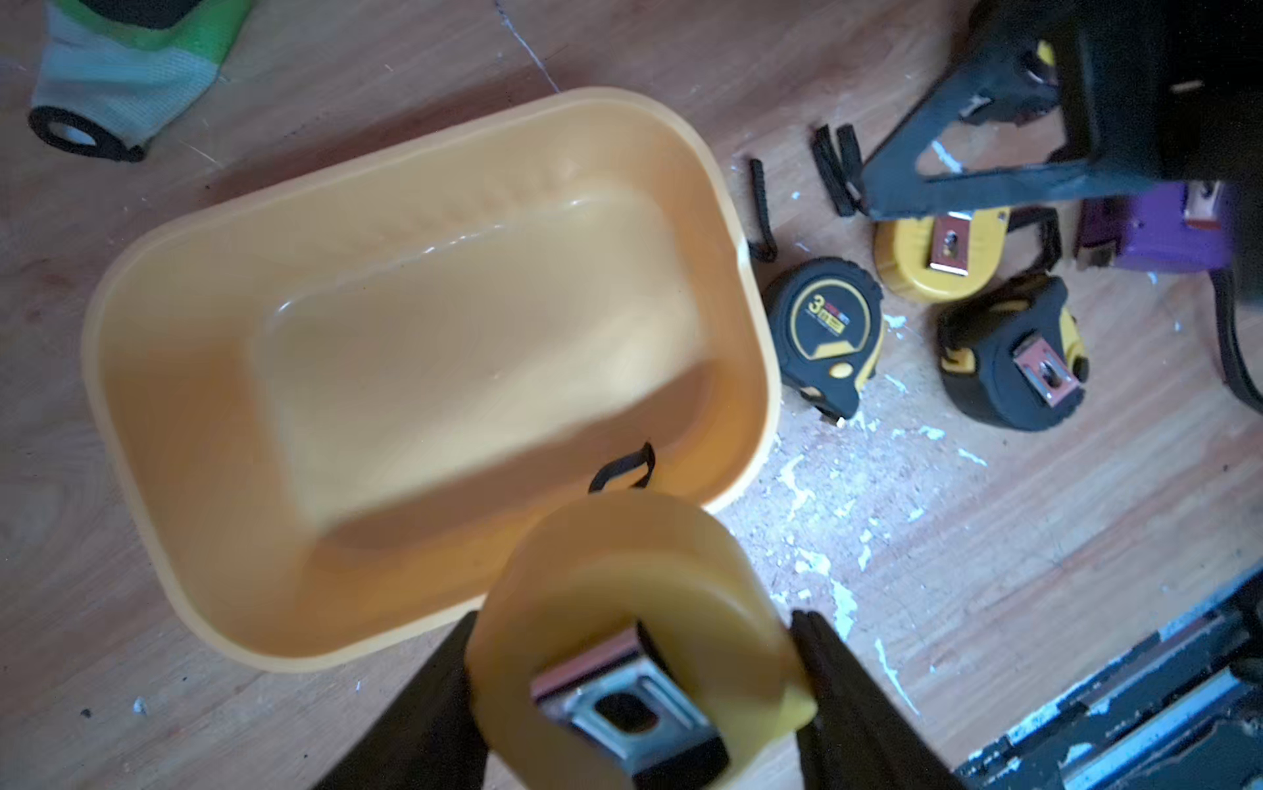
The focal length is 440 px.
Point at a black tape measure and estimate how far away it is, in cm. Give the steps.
Location: (1010, 343)
Endpoints: (990, 292), (1035, 430)
Size in pixels = sqrt((1035 - 990)^2 + (430 - 292)^2) = 145 px
Actual size: about 7.3 cm
Distance = focal length * actual size / size in pixels = 440 * 7.3 / 145 = 22.2 cm
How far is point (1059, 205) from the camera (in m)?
0.257
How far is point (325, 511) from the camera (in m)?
0.229
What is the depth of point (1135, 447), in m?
0.265
